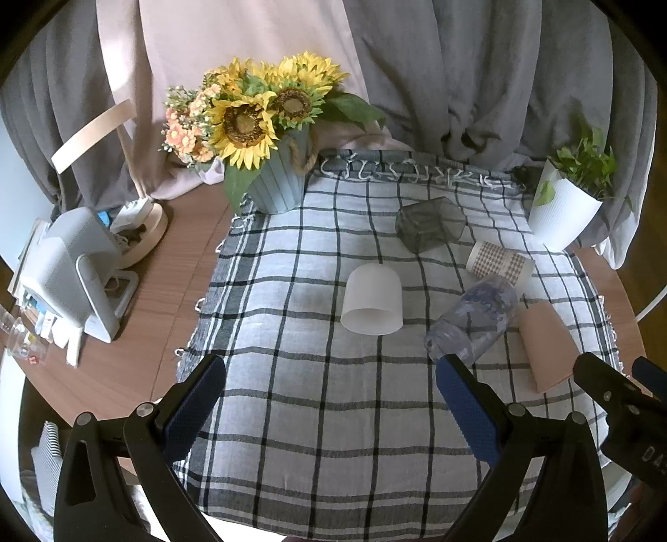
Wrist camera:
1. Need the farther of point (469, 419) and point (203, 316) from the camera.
Point (203, 316).
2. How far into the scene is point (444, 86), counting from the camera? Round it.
32cm.
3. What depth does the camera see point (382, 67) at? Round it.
36cm.
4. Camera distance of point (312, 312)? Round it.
32cm.
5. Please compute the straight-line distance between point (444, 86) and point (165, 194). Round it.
66cm.
